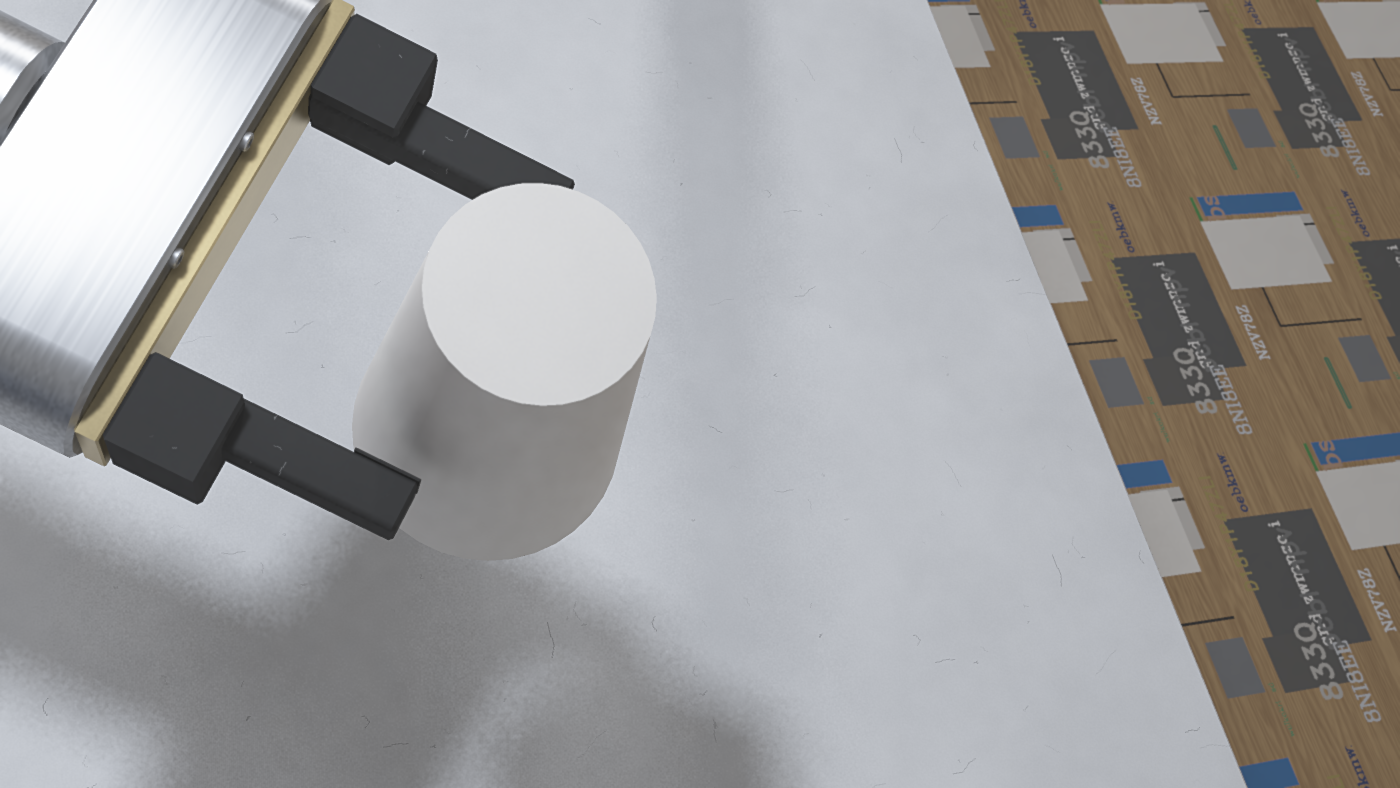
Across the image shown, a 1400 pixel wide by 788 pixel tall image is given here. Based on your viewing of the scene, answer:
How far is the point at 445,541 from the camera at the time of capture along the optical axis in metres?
0.49

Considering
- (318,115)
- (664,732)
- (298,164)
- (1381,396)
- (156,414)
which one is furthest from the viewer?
(1381,396)

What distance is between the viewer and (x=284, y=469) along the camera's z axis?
431 millimetres

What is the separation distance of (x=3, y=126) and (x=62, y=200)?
23 millimetres

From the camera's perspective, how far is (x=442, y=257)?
0.40 meters

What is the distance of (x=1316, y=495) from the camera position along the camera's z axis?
1.67 metres

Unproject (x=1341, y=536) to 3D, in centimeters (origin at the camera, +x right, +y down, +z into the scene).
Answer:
(57.5, 12.8, 165.4)

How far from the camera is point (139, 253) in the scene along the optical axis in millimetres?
425

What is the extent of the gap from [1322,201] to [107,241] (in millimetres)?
1651

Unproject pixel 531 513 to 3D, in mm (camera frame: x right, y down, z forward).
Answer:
(-42, 30, 466)

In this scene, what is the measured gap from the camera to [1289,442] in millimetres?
1695

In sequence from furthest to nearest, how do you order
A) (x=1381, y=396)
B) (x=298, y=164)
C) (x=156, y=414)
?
(x=1381, y=396), (x=298, y=164), (x=156, y=414)

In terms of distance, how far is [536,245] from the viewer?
0.41 m

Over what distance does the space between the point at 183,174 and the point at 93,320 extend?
1.62 inches

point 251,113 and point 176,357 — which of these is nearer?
point 251,113

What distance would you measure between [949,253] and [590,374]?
1.463 feet

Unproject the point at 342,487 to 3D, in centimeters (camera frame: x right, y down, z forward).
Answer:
(-8.4, 2.2, 43.2)

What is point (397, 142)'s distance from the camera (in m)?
0.46

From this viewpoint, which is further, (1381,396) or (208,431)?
(1381,396)

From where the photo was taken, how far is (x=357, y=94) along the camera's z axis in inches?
17.95

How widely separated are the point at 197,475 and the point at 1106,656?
42.6 centimetres

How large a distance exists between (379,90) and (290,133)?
2.5 centimetres

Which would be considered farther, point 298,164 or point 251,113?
point 298,164
